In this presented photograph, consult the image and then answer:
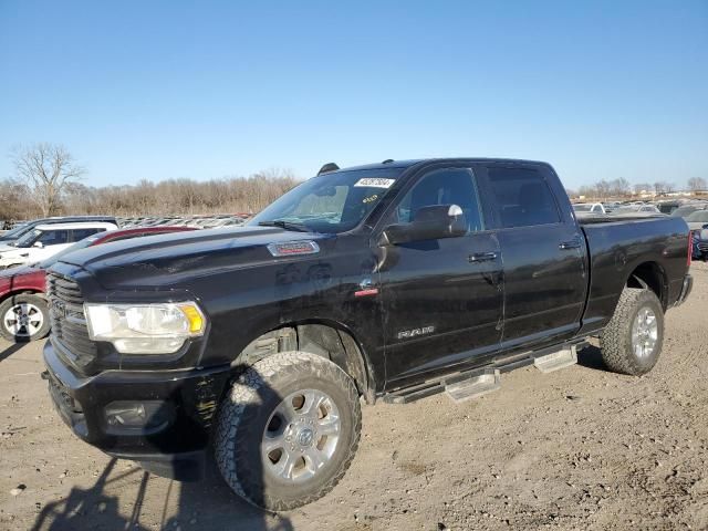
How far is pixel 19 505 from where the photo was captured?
2.94 m

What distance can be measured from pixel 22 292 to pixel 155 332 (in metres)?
5.73

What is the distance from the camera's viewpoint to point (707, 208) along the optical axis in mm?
22266

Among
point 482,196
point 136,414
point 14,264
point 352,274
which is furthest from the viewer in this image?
point 14,264

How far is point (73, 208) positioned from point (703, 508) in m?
87.6

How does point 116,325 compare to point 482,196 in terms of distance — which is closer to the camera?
point 116,325

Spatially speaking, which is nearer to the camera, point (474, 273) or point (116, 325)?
point (116, 325)

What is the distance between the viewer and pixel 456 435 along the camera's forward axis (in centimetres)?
384

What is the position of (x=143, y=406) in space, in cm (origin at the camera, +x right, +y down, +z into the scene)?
(-104, 69, 247)

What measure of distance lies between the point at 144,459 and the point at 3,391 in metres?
3.37

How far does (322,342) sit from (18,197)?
79.6 meters

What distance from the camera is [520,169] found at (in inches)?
171

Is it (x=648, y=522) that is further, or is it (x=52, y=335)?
(x=52, y=335)

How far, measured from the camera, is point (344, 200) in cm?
374

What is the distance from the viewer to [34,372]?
219 inches

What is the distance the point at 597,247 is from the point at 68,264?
4.10 metres

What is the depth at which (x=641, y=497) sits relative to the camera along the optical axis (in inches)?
114

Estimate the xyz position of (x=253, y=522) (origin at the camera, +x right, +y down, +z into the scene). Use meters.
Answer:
(-0.55, 1.41, 2.76)

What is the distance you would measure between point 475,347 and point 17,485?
123 inches

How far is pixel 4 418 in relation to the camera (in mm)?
4234

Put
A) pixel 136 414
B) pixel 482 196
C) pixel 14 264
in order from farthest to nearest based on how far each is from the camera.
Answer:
pixel 14 264, pixel 482 196, pixel 136 414

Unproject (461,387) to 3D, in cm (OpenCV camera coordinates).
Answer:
(77, 87, 357)

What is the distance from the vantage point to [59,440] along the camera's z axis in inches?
150
